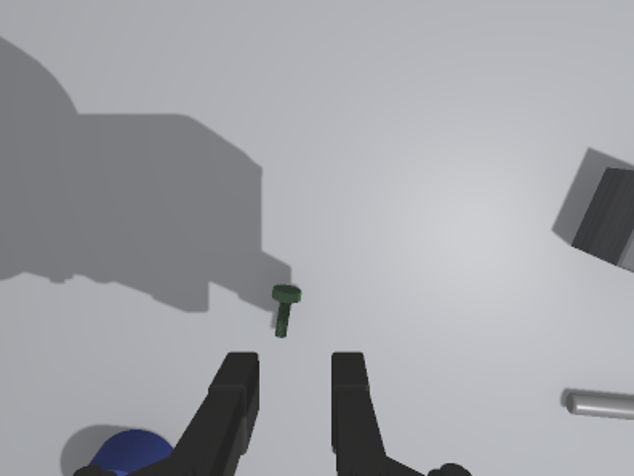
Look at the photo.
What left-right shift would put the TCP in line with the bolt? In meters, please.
0.007 m left
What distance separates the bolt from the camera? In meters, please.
0.207 m
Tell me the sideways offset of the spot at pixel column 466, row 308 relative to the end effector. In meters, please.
0.069 m right
